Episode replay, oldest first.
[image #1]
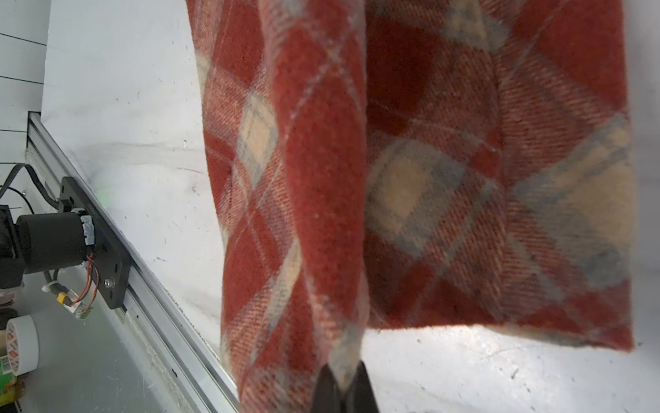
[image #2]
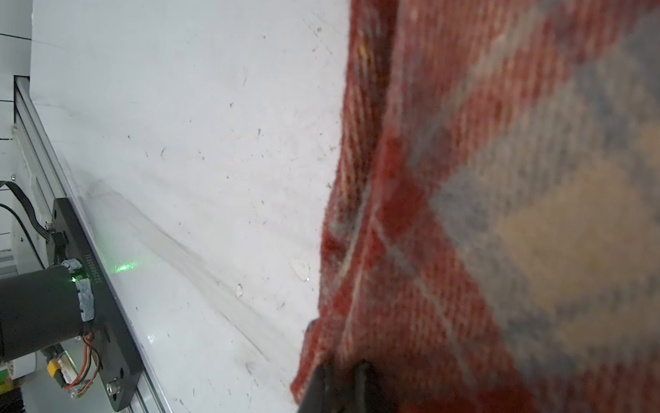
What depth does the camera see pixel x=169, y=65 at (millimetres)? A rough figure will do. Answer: 192 millimeters.
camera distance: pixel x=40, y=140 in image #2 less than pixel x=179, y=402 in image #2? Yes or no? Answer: No.
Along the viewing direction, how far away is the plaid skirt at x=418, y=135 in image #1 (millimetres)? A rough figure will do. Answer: 123 millimeters.
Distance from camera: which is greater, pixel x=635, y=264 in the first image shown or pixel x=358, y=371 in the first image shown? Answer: Pixel x=635, y=264 in the first image shown.
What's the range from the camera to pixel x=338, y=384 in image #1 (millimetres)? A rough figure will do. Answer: 82 millimeters.
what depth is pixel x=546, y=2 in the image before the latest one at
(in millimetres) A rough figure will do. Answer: 110 millimeters.
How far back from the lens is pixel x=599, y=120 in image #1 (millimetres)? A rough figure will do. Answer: 108 millimeters.
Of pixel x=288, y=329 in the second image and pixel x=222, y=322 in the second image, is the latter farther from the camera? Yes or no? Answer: Yes.
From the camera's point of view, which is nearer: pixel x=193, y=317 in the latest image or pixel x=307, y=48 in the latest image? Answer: Pixel x=307, y=48 in the latest image.
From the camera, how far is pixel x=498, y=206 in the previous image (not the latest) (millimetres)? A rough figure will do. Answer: 117 millimeters.
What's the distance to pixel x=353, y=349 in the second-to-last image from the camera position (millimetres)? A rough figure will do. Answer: 81 millimeters.
